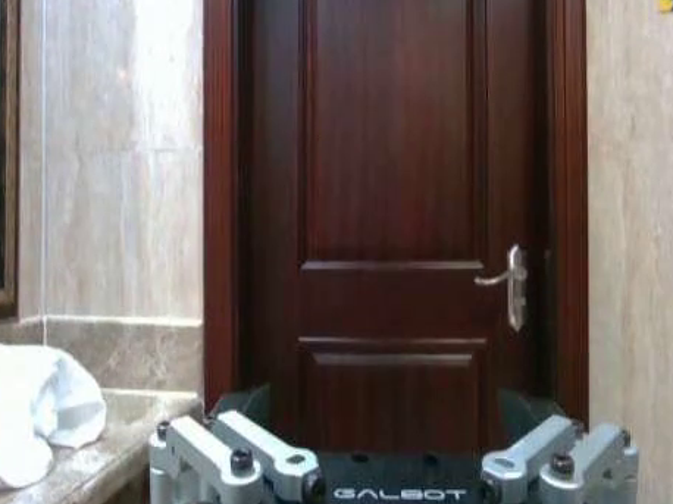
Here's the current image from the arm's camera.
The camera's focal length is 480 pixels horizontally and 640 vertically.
<question>At what distance from the camera does the spot at (509, 244) appear? (Unit: centimeters)</question>
<answer>108.5 cm</answer>
<question>Give me the depth of the spot at (119, 249). (Unit: centimeters)</question>
<answer>108.2 cm</answer>
<question>What is the depth value of the spot at (135, 169)? (Unit: centimeters)</question>
<answer>108.1 cm</answer>
<question>the depth at the spot at (88, 210)? (Unit: centimeters)</question>
<answer>108.9 cm</answer>
